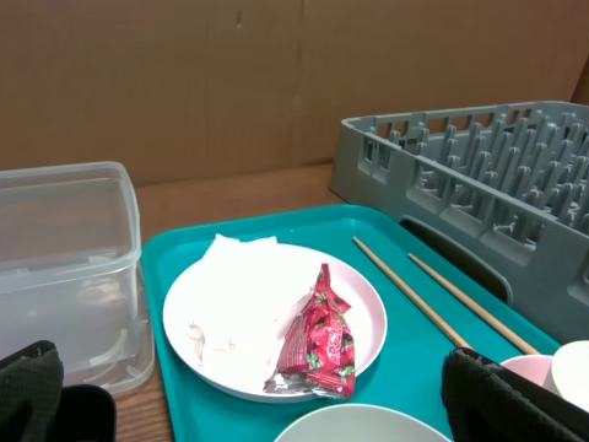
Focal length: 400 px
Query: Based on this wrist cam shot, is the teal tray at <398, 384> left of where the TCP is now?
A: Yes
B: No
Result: B
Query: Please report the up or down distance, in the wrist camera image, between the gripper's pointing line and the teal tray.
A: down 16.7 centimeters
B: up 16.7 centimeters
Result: A
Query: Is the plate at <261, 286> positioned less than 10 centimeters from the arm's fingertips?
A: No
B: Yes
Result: A
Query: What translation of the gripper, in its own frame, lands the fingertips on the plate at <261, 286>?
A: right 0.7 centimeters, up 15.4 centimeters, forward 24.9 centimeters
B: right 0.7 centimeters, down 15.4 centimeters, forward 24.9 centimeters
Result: B
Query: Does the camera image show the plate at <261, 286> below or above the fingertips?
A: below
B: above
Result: B
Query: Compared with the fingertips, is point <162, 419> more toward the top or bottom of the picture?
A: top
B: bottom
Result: B
